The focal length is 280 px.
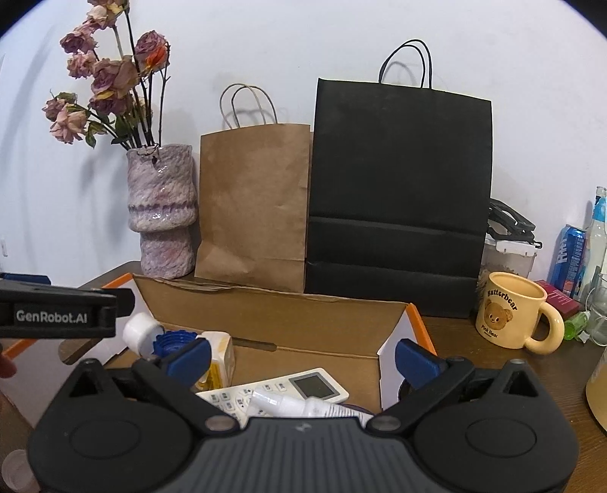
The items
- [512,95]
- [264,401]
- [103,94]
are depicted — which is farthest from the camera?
[512,95]

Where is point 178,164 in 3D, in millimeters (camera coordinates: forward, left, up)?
(411, 209, 181)

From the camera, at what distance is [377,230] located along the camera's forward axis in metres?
0.362

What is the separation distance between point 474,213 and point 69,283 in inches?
42.67

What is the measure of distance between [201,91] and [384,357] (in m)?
0.546

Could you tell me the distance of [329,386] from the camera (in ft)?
0.751

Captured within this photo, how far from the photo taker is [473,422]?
0.163 ft

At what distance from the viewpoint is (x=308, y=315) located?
0.281 meters

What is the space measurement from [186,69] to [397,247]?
526 millimetres

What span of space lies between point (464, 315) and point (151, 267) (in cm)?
52.4

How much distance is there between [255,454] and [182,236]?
1.590 feet

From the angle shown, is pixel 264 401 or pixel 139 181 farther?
pixel 139 181

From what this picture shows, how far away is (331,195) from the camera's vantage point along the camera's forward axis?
361 mm

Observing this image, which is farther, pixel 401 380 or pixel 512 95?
pixel 512 95

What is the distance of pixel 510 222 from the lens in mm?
313

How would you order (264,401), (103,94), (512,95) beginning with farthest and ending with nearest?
(512,95), (103,94), (264,401)

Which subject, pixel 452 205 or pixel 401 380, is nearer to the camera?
pixel 401 380

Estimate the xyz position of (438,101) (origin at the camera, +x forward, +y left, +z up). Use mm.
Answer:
(292, -177, 229)

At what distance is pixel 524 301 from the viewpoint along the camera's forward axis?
0.267 m

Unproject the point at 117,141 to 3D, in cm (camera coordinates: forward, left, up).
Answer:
(37.4, 32.8, 23.3)

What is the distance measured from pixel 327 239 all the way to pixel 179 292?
0.203 metres

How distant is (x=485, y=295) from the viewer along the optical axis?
0.325 meters

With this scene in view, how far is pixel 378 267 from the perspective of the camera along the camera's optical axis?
377 millimetres
